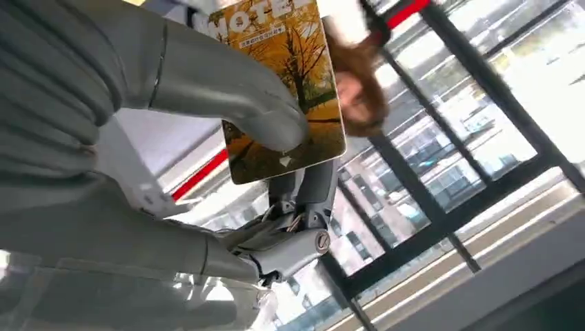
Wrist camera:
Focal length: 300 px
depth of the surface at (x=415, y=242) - 286.8 centimeters
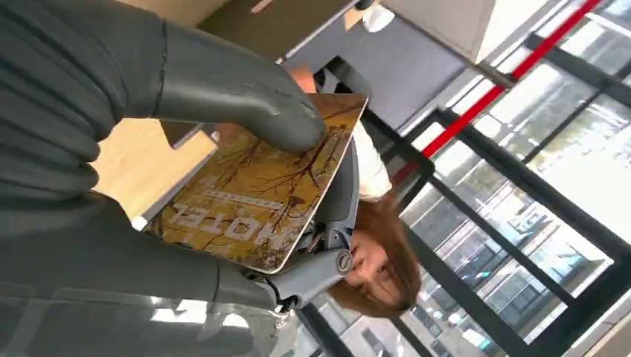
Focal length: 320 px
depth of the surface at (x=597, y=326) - 236.3 centimeters
